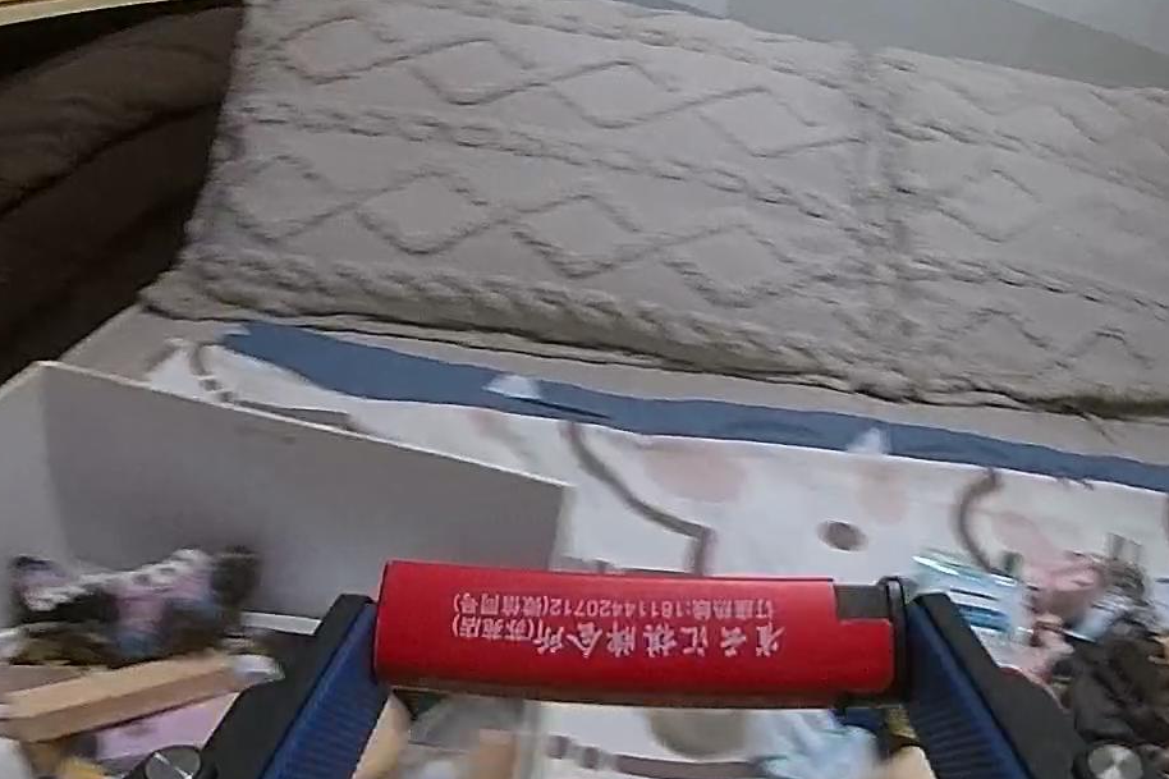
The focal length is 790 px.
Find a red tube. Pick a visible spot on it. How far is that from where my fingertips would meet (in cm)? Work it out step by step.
Where the fingertips would meet: pixel (633, 606), depth ~ 13.1 cm
Red tube: pixel (632, 638), depth ~ 10.4 cm
Ahead = object depth - fingertip depth = 10.4 - 13.1 = -2.7 cm
Right of the fingertips ~ 0.0 cm
Down from the fingertips ~ -0.3 cm
Distance = sqrt(ahead**2 + right**2 + down**2) = sqrt((-2.7)**2 + 0.0**2 + (-0.3)**2) = 2.7 cm
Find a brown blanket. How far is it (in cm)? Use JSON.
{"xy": [7, 223], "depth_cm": 39.7}
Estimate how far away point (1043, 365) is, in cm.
68.6
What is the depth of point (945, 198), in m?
0.733
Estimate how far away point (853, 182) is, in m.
0.729
